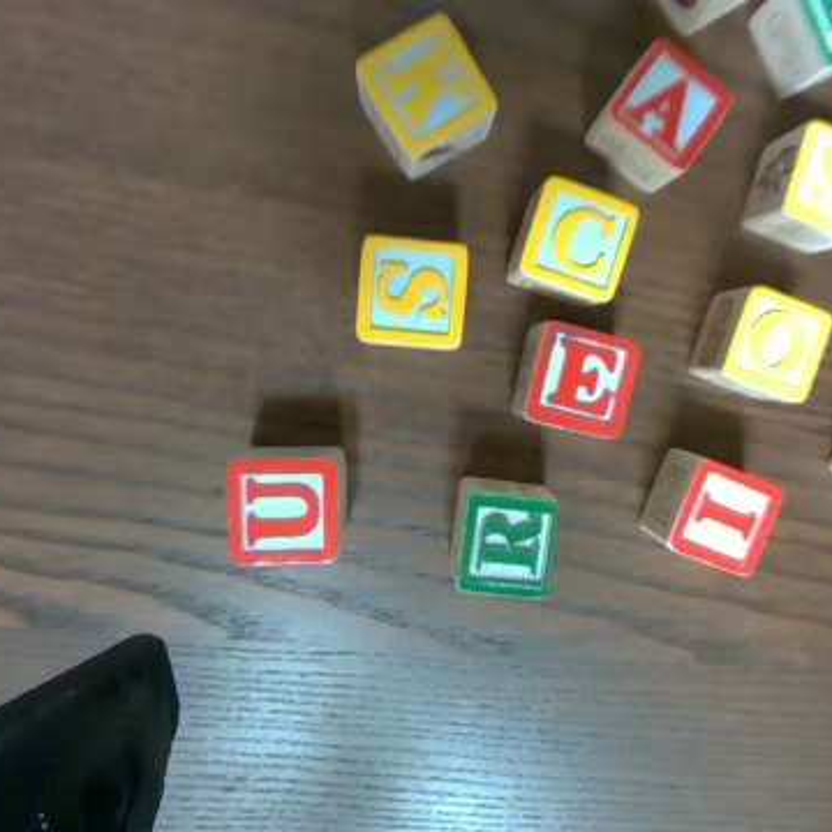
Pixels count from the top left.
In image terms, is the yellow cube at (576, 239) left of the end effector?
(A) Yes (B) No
B
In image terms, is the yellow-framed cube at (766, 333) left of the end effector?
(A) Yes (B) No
B
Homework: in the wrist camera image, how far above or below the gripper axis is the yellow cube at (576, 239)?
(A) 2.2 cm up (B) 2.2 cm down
A
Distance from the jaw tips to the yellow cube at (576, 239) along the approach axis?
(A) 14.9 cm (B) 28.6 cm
A
